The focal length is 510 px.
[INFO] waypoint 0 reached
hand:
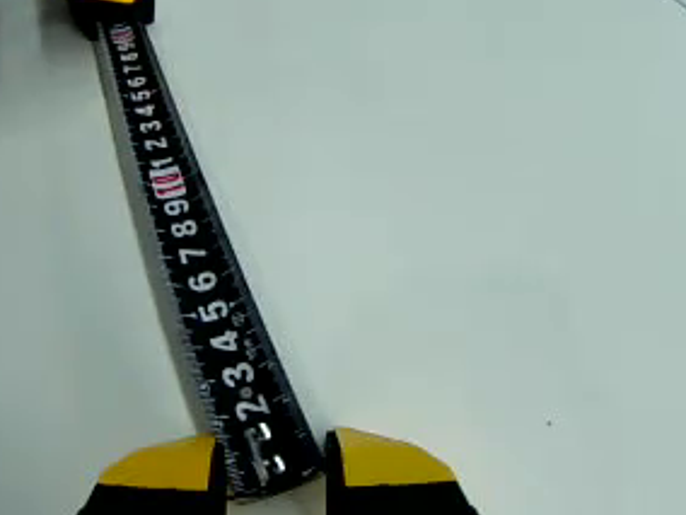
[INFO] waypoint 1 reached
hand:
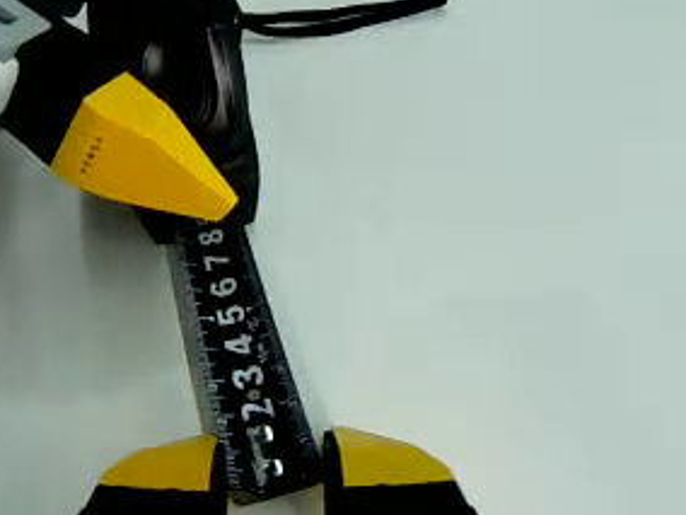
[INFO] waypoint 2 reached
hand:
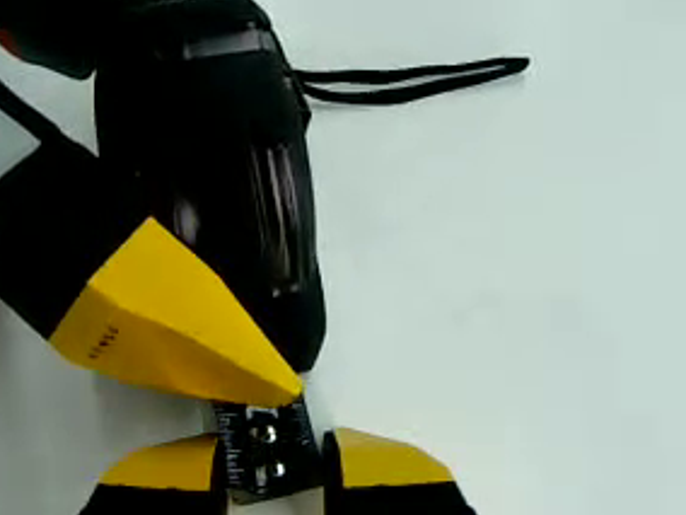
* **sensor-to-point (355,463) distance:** 3.7 in
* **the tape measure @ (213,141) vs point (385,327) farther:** point (385,327)
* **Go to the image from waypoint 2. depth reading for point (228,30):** 3.8 in
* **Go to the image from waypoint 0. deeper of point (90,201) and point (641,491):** point (90,201)
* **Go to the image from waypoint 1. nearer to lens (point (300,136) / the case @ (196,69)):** the case @ (196,69)
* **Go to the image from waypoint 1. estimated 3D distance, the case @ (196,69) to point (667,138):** 8.6 in
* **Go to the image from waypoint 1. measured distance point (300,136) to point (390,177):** 1.6 in
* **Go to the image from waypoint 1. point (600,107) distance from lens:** 8.7 in
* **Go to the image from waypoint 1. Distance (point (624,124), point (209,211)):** 7.7 in
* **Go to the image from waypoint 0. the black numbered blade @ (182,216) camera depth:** 6.0 in
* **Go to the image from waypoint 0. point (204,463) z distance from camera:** 3.5 in
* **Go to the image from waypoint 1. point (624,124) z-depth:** 8.4 in
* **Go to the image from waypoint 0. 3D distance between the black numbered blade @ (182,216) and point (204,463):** 3.4 in
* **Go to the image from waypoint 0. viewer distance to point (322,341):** 5.8 in
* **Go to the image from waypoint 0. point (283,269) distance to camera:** 6.3 in
